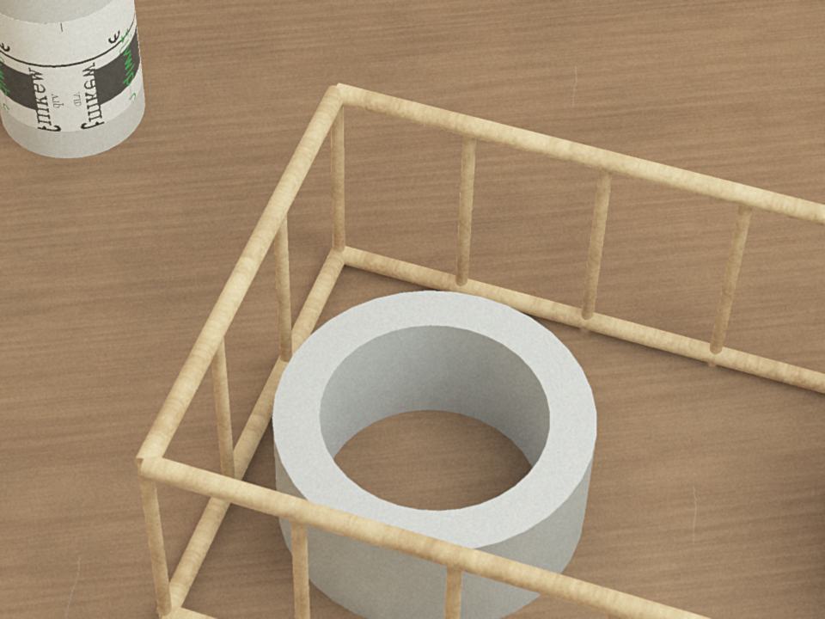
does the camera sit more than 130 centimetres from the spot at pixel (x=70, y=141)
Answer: No.
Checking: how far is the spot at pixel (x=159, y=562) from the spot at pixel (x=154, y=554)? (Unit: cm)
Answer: 0.5
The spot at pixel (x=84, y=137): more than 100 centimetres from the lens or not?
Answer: No.
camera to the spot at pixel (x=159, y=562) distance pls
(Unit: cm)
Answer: 65.2
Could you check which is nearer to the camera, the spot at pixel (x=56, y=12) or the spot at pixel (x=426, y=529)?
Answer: spot at pixel (x=426, y=529)
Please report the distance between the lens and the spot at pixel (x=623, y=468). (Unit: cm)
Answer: 72.6
